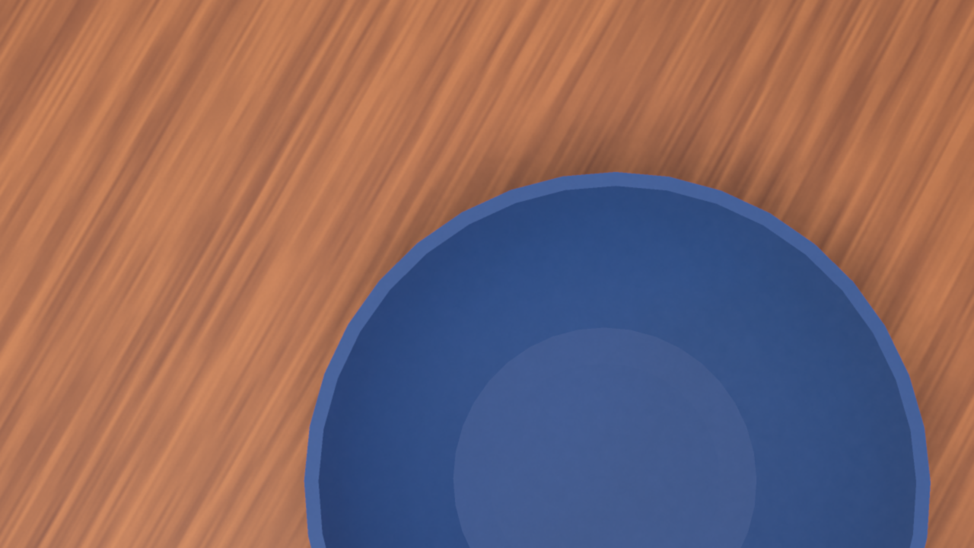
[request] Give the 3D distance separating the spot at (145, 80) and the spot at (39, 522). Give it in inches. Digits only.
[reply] 4.2
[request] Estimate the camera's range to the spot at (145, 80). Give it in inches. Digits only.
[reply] 15.9
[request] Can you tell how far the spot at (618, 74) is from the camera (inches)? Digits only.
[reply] 15.9
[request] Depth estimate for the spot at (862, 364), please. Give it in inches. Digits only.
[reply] 14.3
